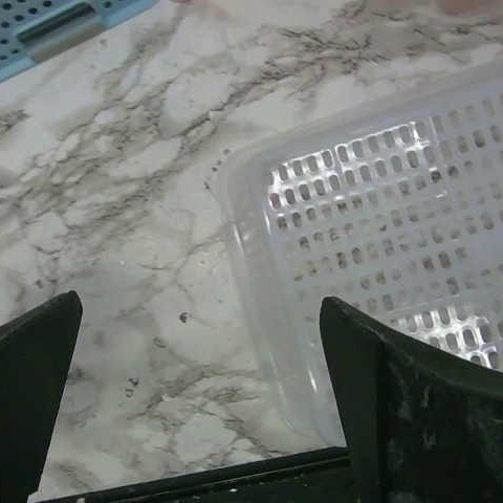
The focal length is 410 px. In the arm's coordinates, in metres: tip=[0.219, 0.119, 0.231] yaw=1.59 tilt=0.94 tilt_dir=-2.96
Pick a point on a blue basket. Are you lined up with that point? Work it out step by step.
Blue basket: at (2, 37)
Spot straight below the gripper: (263, 288)
Error right in the picture ≈ -0.233 m
Error up in the picture ≈ 0.236 m
Picture right, in the arm's axes = (cos(yaw), sin(yaw)) = (cos(1.59), sin(1.59)) = (-0.019, 1.000)
Picture up, in the arm's axes = (-sin(yaw), cos(yaw)) = (-1.000, -0.019)
Move = error right * picture right + error up * picture up = -0.233 * (-0.019, 1.000) + 0.236 * (-1.000, -0.019) = (-0.232, -0.237) m
Goal = tip + move = (0.219, 0.119) + (-0.232, -0.237) = (-0.013, -0.118) m
Distance to move = sqrt((-0.232)^2 + (-0.237)^2) = 0.332 m
Lined up (within 0.02 m)? 0.332 >= 0.02, so no
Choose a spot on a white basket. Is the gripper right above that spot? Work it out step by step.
White basket: at (405, 210)
Spot straight below the gripper: (263, 288)
Error right in the picture ≈ 0.119 m
Error up in the picture ≈ 0.064 m
Picture right, in the arm's axes = (cos(yaw), sin(yaw)) = (cos(1.59), sin(1.59)) = (-0.019, 1.000)
Picture up, in the arm's axes = (-sin(yaw), cos(yaw)) = (-1.000, -0.019)
Move = error right * picture right + error up * picture up = 0.119 * (-0.019, 1.000) + 0.064 * (-1.000, -0.019) = (-0.066, 0.118) m
Goal = tip + move = (0.219, 0.119) + (-0.066, 0.118) = (0.153, 0.237) m
Distance to move = sqrt((-0.066)^2 + 0.118^2) = 0.135 m
Lined up (within 0.02 m)? 0.135 >= 0.02, so no
